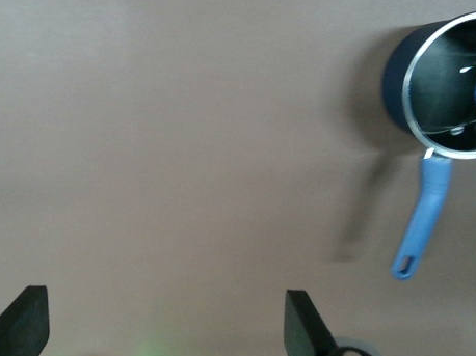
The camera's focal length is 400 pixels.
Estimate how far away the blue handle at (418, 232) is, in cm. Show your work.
Real size ≈ 16.6 cm
Edges: (406, 279), (440, 156)
Size in pixels = √((440 - 406)² + (279 - 156)²) = 128 px
Depth = focal length · real size / size in pixels = 400 · 16.6 / 128 = 51.9 cm
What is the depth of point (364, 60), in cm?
54.8
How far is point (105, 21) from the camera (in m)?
0.548
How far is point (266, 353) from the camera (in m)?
0.675
